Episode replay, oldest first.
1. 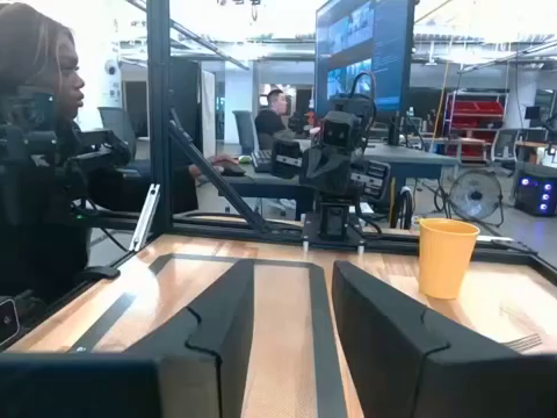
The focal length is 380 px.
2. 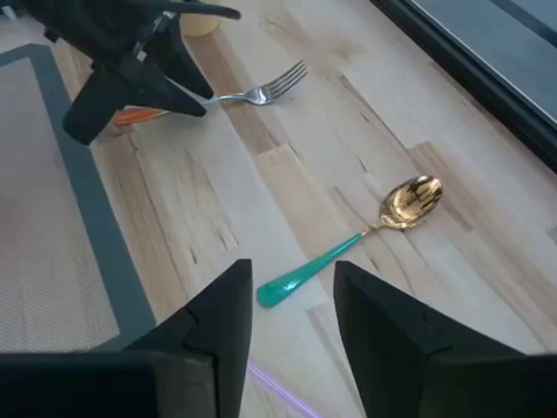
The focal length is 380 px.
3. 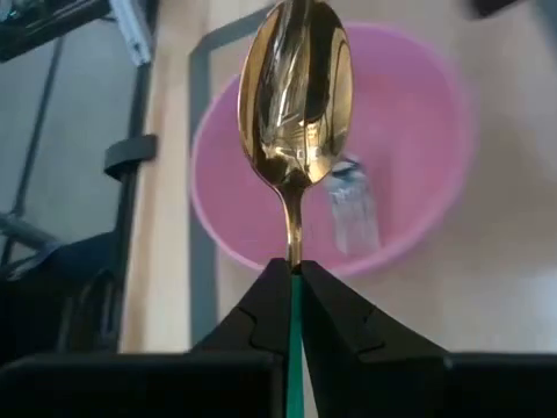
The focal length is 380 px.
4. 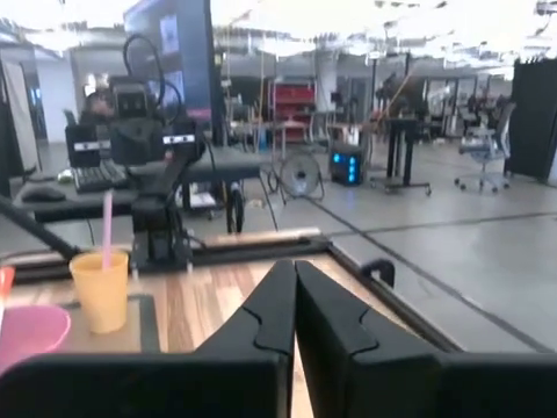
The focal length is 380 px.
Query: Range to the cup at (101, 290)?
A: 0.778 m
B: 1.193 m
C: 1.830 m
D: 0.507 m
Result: D
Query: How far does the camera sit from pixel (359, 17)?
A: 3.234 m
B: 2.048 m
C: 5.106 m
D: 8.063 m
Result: C
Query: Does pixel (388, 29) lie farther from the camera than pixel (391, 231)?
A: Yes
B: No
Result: A
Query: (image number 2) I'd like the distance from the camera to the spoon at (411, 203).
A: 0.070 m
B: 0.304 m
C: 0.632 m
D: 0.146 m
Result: B
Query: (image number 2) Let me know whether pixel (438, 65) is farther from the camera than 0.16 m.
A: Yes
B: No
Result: A
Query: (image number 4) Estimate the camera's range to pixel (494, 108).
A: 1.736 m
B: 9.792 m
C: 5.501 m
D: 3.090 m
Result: C
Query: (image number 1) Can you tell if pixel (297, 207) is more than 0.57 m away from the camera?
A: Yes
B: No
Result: A
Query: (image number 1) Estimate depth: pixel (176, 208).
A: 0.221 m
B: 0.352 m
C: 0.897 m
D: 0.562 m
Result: C
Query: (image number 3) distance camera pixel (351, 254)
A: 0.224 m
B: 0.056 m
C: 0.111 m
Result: A
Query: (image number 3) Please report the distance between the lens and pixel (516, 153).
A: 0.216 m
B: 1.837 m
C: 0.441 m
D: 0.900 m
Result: A
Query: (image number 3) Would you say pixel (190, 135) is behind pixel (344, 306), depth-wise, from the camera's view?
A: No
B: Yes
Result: B
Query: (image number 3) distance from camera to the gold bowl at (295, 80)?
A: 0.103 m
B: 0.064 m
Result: A
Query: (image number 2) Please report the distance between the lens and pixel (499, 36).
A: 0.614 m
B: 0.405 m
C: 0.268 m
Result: B
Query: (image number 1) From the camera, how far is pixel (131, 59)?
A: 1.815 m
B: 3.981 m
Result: B
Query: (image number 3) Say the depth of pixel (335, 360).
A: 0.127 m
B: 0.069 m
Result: B
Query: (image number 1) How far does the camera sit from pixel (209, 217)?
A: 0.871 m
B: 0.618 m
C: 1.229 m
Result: A
